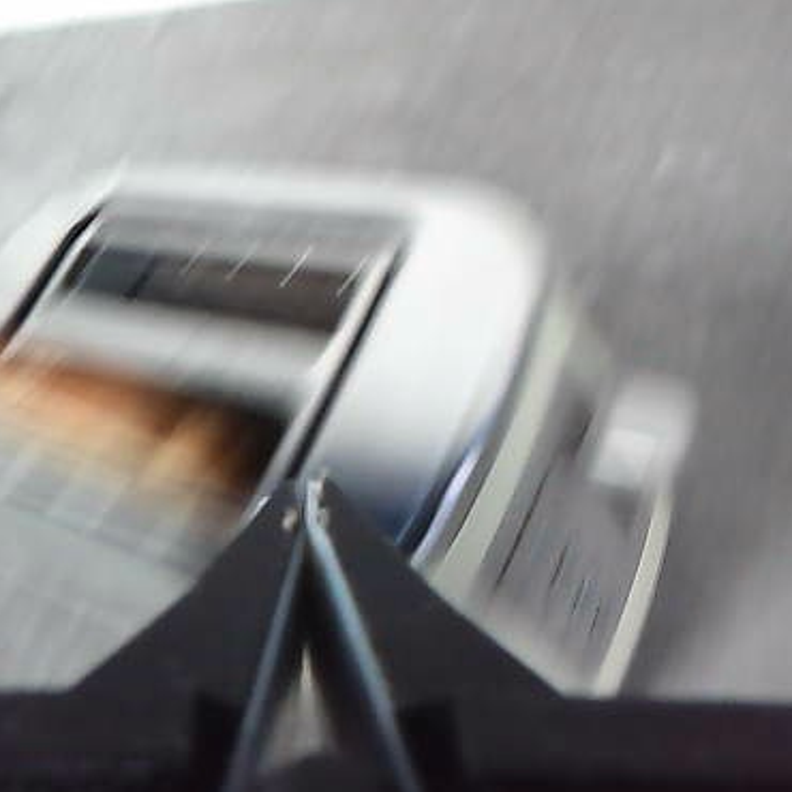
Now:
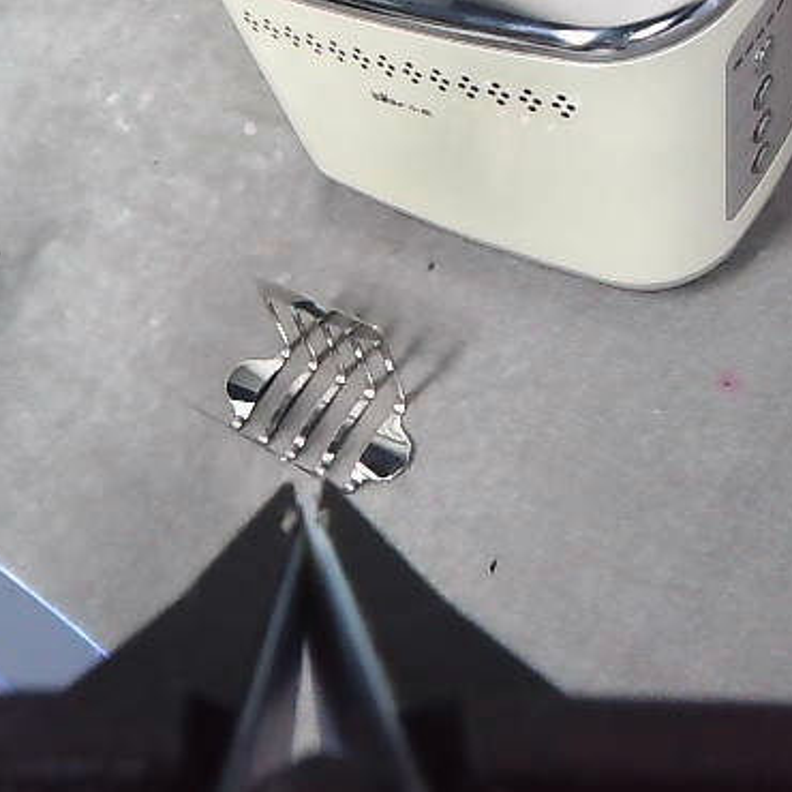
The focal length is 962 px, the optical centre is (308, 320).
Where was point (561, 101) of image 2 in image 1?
hidden
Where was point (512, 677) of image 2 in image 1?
on the gripper
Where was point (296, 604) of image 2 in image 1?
on the gripper
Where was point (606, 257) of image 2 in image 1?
hidden
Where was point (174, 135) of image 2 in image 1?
[16, 555]
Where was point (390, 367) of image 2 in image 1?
out of view
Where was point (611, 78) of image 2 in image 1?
hidden
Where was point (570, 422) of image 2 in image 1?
out of view
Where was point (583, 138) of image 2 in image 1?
hidden
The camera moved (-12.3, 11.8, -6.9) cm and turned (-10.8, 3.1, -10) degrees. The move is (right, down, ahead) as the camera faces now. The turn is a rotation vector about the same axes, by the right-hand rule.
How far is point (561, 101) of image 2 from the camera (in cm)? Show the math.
Same point in image 1: hidden, so can't triangulate
Depth by eye: about 35.0 cm
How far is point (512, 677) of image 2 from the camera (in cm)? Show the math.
Same point in image 1: it moves with the camera, so can't triangulate
Depth by eye: about 8.2 cm
